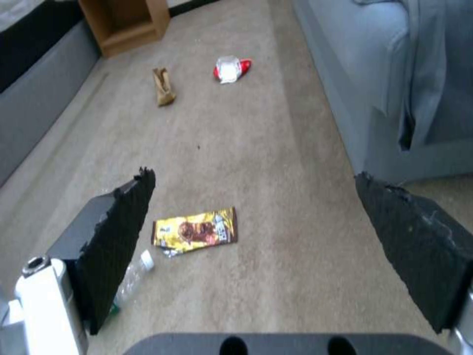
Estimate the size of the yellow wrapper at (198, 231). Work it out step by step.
Physical span ≈ 21.0 cm
Edges: (151, 240), (236, 225)
Span in the image = √((236 - 151)² + (240 - 225)²) = 86 px
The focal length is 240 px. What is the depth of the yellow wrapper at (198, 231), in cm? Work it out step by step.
Depth = focal length · physical span / span in the image = 240 · 21.0 / 86 = 58.6 cm
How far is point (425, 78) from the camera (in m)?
0.307
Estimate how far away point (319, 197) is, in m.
0.555
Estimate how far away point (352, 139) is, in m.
0.533
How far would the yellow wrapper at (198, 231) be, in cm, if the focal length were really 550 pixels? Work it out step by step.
Depth = focal length · physical span / span in the image = 550 · 21.0 / 86 = 134.3 cm
